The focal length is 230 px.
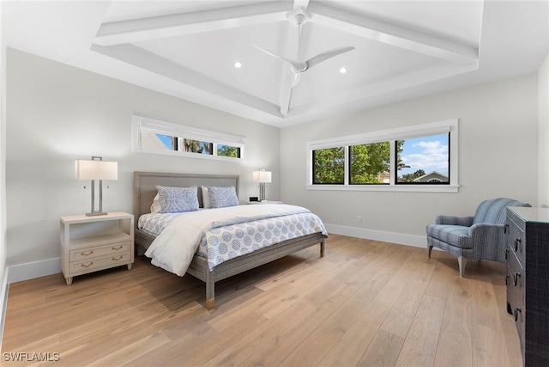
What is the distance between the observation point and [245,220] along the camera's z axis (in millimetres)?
2600

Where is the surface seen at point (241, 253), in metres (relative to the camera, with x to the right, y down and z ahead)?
(-0.34, 0.72, 2.36)

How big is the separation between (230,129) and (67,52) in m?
2.64

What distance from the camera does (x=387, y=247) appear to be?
13.0 ft

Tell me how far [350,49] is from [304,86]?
6.50 feet

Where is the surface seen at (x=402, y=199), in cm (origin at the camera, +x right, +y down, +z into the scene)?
(231, 29, 416)

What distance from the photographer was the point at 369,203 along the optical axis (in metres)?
4.56

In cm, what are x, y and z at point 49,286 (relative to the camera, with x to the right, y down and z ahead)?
(-240, 110, 247)

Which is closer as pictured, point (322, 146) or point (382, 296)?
point (382, 296)

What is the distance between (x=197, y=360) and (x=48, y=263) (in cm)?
261

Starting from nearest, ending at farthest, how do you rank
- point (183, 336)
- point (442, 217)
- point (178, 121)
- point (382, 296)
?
point (183, 336)
point (382, 296)
point (442, 217)
point (178, 121)

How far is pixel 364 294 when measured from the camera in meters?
2.36

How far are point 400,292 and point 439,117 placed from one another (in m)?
2.95

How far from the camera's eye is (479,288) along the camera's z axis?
247 centimetres

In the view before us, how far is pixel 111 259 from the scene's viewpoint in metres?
2.79

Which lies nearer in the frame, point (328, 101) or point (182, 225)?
point (182, 225)

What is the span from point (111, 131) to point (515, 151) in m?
5.66

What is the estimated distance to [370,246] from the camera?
4.05 m

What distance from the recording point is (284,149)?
597cm

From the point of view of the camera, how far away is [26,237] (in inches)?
106

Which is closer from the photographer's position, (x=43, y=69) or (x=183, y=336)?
(x=183, y=336)

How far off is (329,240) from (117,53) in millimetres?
4373

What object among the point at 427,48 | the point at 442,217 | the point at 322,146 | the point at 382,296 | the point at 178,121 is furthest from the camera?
the point at 322,146
